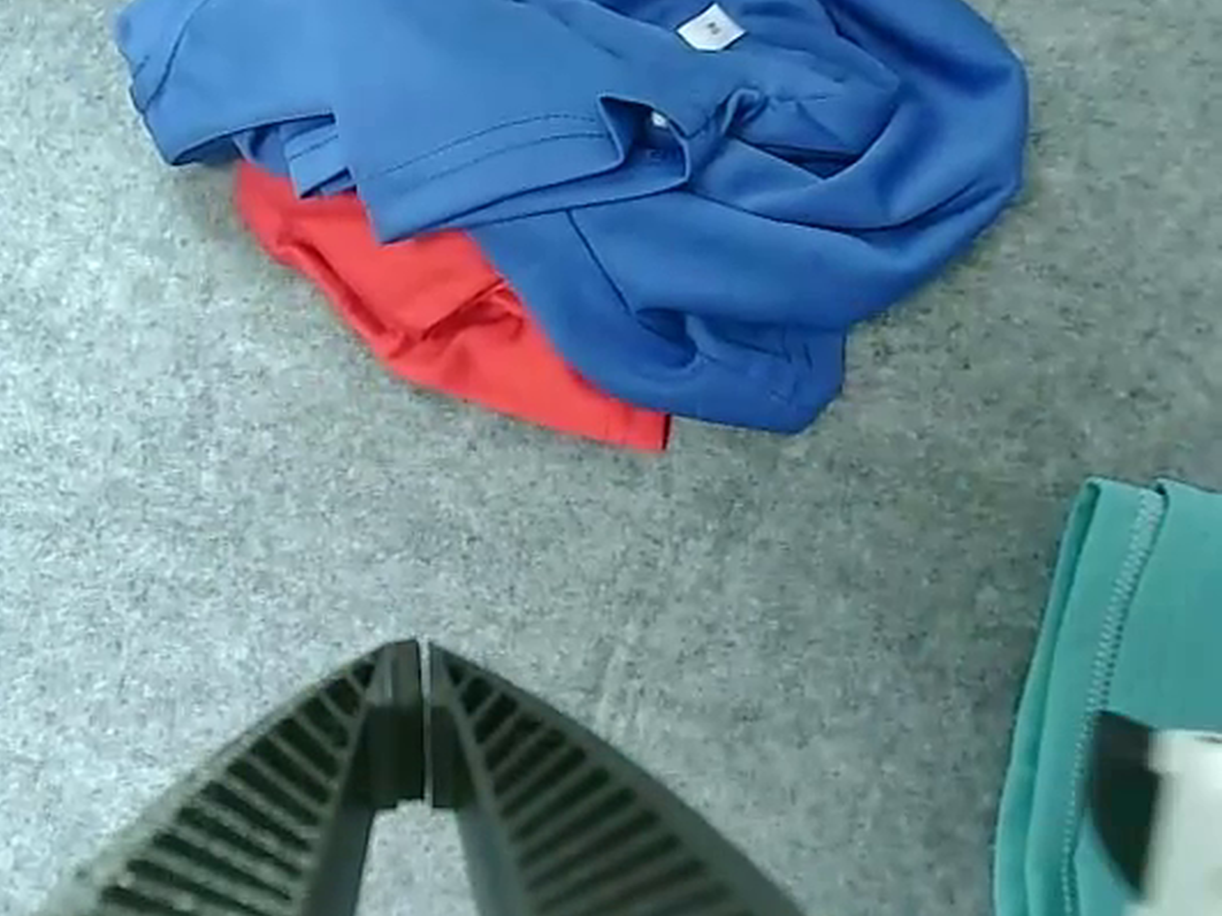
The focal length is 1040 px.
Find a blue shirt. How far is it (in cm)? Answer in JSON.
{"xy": [670, 173], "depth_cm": 26.4}
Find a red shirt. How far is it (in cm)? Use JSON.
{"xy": [440, 311], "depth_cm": 30.4}
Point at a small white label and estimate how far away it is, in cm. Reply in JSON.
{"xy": [712, 28], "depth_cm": 32.6}
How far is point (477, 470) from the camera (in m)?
0.316
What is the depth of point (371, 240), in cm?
30.5
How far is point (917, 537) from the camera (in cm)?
29.8
